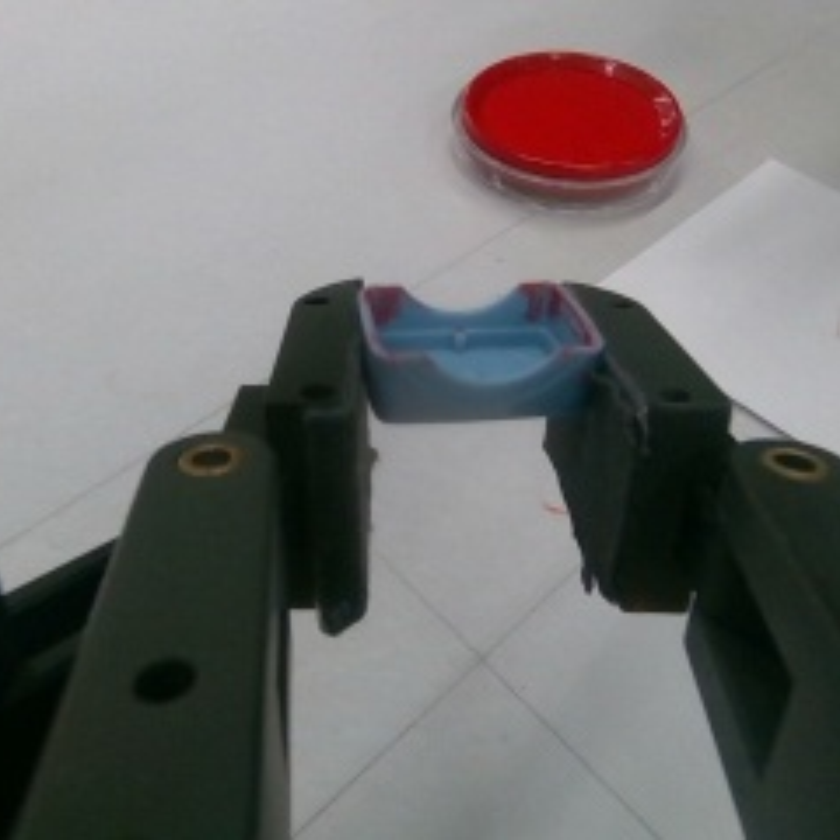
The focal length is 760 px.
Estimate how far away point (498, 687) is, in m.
0.155
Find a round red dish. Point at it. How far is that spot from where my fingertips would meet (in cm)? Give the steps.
Where the fingertips would meet: pixel (443, 387), depth ≈ 10.8 cm
Round red dish: pixel (565, 113), depth ≈ 26.4 cm
Forward = object depth − fingertip depth = 26.4 − 10.8 = 15.6 cm
Right of the fingertips ≈ 4.9 cm
Down from the fingertips ≈ -10.2 cm
Straight-line distance = √(forward² + right² + down²) = √(15.6² + 4.9² + (-10.2)²) = 19.3 cm
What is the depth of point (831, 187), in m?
0.260
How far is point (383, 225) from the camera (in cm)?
24.6
